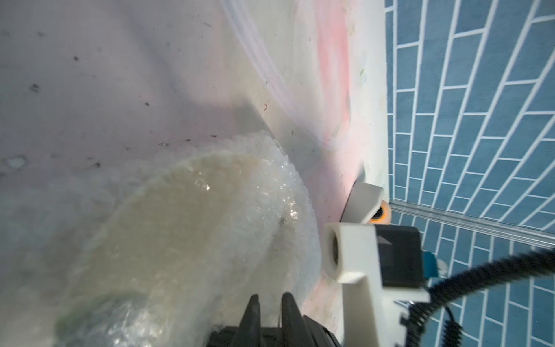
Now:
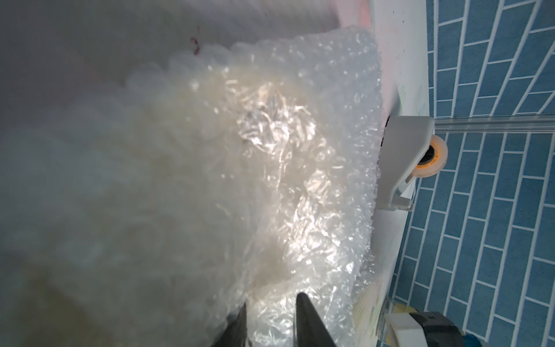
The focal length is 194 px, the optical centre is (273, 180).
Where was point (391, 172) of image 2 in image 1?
[352, 219]
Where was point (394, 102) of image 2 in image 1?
[360, 172]
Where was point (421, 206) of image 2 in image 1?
hidden
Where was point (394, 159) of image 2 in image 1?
[355, 210]
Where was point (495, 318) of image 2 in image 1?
out of view
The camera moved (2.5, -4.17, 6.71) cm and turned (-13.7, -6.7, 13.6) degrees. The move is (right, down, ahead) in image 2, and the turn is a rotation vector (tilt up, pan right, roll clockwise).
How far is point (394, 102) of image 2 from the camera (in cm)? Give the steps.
Same point in image 1: (360, 172)
Lens distortion: small
Without the rotation = (360, 172) rotated by (13.7, 6.7, -13.6) degrees = (384, 96)
Disparity in x = 384 - 394 = -10 px
Pixels from centre = 384 - 273 = 111 px
Depth = (focal length * move right - pixels from centre * move ahead) / disparity = (194 * 2.5 - 111 * 6.71) / (-10) = (485 - 744.81) / (-10) = -259.81 / (-10) = 26.0 cm
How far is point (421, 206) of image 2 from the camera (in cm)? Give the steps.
Same point in image 1: hidden, so can't triangulate
Depth: about 62.5 cm
